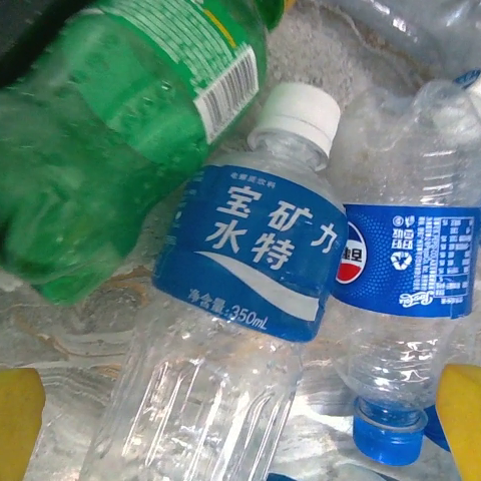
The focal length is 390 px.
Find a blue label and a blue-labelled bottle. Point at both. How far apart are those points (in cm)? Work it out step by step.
Blue label: at (255, 245), depth ≈ 11.7 cm
Blue-labelled bottle: at (197, 411), depth ≈ 11.5 cm
Gap in the image plane ≈ 5.2 cm
Depth gap = 11.7 − 11.5 = 0.2 cm
Distance = √(gap in the image plane² + depth gap²) = √(5.2² + 0.2²) = 5.2 cm
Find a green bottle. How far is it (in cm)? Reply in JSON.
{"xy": [52, 165], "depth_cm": 9.5}
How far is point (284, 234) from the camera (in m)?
0.118
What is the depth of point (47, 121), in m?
0.098
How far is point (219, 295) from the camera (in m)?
0.115
